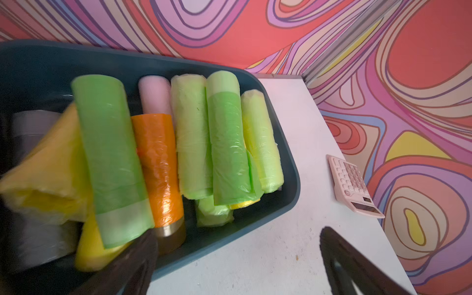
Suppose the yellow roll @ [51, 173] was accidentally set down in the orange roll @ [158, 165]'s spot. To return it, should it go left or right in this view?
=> left
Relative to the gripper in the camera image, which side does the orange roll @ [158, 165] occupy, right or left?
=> left
